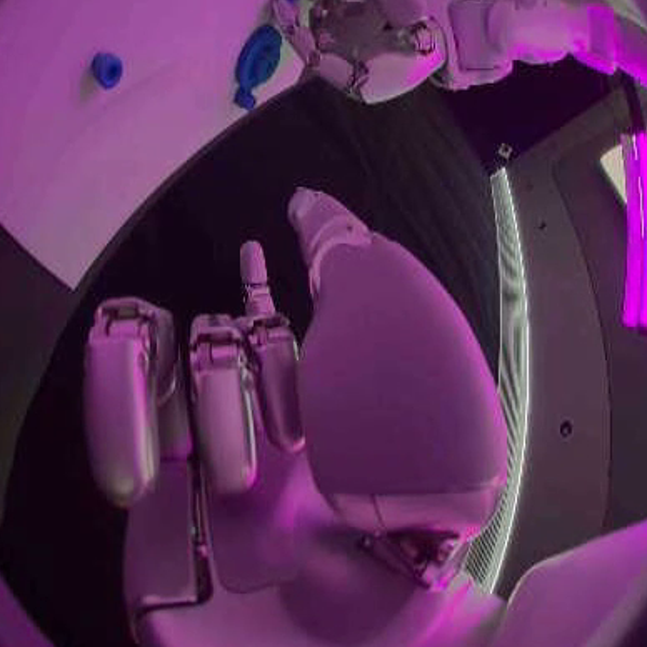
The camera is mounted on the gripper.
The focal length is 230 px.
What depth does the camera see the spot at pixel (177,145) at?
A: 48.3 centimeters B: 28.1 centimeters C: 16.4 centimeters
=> C
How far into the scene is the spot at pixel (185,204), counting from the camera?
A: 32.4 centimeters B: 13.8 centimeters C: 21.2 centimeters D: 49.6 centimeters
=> C
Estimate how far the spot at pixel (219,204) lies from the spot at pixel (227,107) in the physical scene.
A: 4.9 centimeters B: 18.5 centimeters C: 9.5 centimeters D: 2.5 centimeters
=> C
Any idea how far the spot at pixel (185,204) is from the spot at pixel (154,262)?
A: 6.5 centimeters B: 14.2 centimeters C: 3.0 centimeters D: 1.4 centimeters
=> A
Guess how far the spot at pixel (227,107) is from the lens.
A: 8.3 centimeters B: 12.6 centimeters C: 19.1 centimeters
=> C
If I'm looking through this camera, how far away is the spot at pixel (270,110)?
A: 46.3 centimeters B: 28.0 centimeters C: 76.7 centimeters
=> B
